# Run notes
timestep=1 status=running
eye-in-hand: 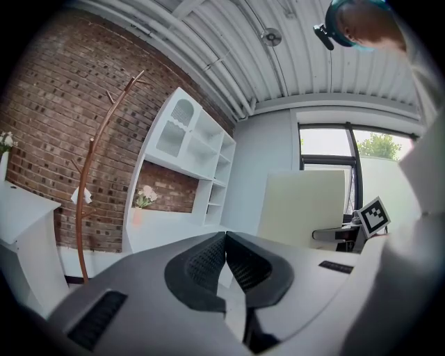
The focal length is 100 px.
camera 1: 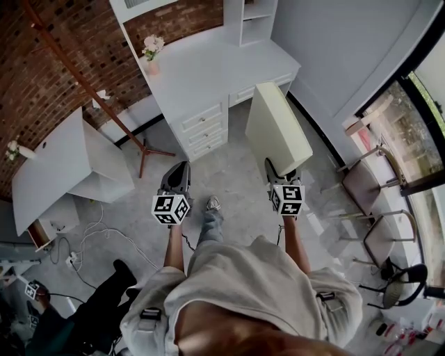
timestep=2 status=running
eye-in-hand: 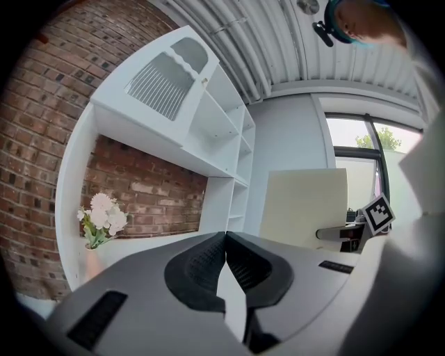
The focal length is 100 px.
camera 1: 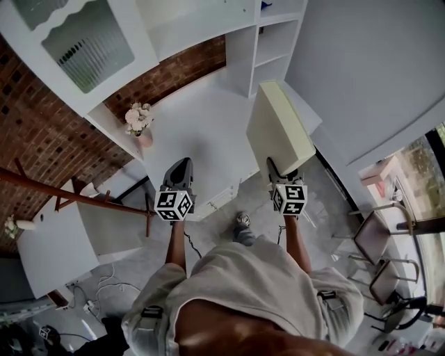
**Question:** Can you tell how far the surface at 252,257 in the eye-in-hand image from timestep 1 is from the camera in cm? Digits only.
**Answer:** 6.6

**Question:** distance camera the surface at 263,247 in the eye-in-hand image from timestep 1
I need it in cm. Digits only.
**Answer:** 7.1

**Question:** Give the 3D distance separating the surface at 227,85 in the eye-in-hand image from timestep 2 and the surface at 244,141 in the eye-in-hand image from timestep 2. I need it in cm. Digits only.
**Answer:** 44.4

